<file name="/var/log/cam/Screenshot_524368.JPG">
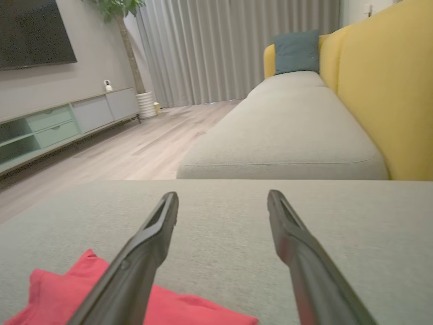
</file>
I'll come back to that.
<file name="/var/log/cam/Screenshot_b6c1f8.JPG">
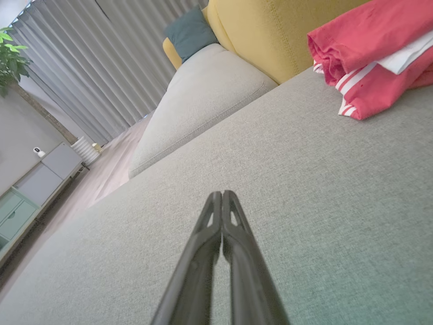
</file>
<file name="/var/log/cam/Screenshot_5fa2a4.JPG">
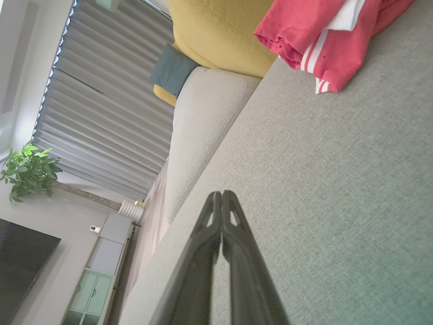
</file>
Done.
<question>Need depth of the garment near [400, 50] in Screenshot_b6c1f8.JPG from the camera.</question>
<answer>0.7 feet.</answer>
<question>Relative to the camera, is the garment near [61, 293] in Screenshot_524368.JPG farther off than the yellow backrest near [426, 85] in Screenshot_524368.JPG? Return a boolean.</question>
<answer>False</answer>
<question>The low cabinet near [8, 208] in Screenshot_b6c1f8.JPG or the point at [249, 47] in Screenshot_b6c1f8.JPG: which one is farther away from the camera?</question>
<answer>It would be the low cabinet near [8, 208] in Screenshot_b6c1f8.JPG.</answer>
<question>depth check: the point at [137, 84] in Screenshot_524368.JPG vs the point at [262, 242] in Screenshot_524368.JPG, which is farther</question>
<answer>My answer is the point at [137, 84] in Screenshot_524368.JPG.</answer>
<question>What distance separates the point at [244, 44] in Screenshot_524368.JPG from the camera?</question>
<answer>Around 11.2 feet.</answer>
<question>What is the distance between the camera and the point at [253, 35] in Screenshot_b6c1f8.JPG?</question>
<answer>The camera is 2.3 feet from the point at [253, 35] in Screenshot_b6c1f8.JPG.</answer>
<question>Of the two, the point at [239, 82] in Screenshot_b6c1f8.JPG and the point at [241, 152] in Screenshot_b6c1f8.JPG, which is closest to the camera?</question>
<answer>The point at [241, 152] in Screenshot_b6c1f8.JPG is the nearer one.</answer>
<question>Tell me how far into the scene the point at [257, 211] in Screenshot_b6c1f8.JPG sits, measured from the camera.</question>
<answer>0.7 feet or so.</answer>
